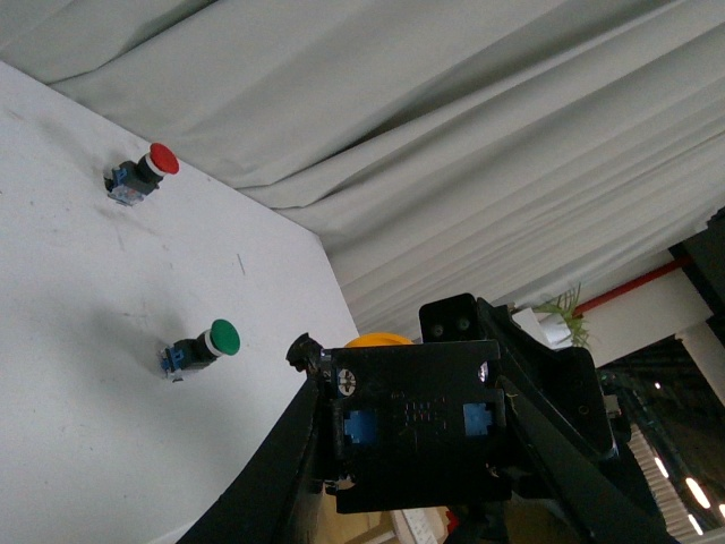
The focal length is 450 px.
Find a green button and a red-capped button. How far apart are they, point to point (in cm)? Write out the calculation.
Green button: pixel (224, 337), depth ≈ 44.3 cm
Red-capped button: pixel (164, 159), depth ≈ 48.7 cm
Difference in the image plane ≈ 20.3 cm
Depth difference = 48.7 - 44.3 = 4.4 cm
Straight-line distance = sqrt(difference in the image plane^2 + depth difference^2) = sqrt(20.3^2 + 4.4^2) = 20.8 cm
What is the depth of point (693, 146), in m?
1.205
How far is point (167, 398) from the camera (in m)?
0.431
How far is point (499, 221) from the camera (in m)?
1.146
